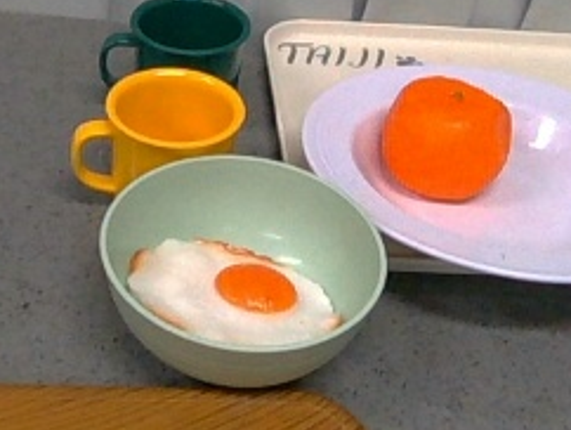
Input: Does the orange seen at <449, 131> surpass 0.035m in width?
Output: yes
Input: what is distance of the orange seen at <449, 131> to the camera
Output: around 53.6cm
